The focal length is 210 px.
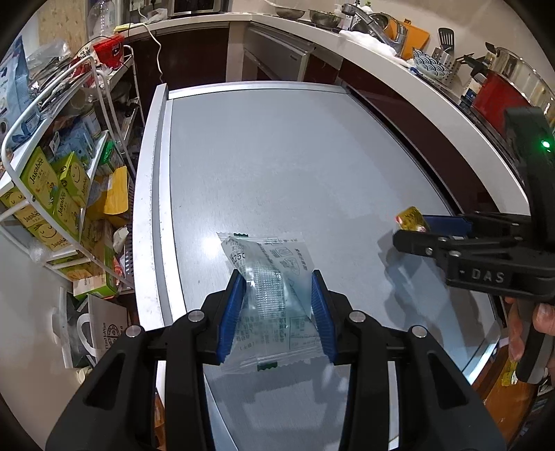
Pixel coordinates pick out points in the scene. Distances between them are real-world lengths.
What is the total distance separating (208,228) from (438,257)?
7.01 inches

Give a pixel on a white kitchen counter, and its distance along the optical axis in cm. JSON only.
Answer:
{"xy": [399, 69], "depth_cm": 22.2}

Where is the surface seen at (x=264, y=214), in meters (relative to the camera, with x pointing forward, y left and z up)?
(0.187, 0.009, 0.011)

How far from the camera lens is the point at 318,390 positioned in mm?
117

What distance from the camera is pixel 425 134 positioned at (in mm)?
237

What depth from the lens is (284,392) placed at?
114 millimetres

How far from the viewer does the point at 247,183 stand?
0.664 ft

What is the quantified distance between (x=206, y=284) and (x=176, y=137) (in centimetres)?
18.7

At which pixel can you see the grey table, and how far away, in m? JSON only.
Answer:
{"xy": [278, 167], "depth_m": 0.220}

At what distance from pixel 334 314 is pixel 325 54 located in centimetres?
54.6

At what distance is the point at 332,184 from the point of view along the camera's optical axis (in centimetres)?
21.9

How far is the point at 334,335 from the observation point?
0.226 ft

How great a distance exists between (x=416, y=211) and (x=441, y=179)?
145 mm

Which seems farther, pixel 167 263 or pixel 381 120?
pixel 381 120

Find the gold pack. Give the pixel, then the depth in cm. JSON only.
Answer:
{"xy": [411, 219], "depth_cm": 16.2}

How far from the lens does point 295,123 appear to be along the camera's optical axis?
271 mm

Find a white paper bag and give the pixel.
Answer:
(104, 330)

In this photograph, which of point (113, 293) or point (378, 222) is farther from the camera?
point (113, 293)

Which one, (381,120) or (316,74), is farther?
(316,74)

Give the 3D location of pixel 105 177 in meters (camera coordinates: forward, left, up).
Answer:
(0.581, 0.621, 0.180)

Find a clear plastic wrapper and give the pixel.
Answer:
(274, 298)

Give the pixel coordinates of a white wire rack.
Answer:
[52,146]

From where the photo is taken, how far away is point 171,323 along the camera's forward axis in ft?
0.40
